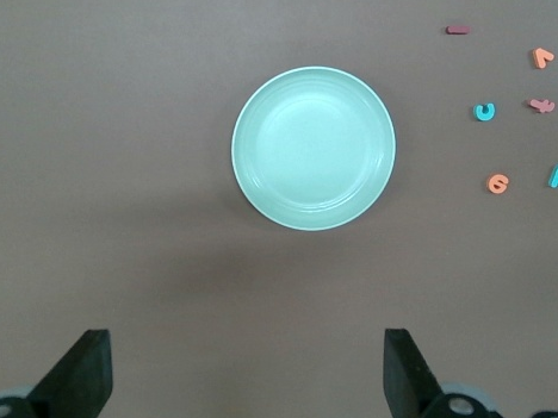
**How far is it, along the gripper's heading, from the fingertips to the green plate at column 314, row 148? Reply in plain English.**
41.4 cm in the pointing direction.

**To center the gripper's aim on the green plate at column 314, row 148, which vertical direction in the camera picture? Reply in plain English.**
Camera frame says up.

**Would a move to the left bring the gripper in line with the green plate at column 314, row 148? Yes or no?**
No.

